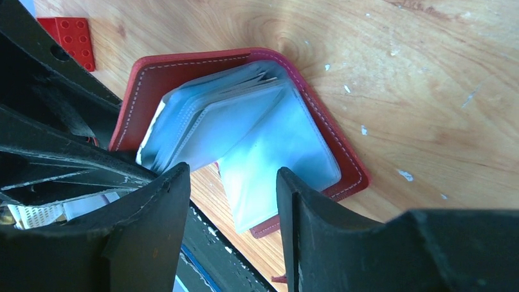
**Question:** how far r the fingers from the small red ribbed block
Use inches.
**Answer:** 11.6 in

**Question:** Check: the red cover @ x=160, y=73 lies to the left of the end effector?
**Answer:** Yes

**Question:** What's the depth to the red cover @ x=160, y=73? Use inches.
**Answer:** 4.2 in

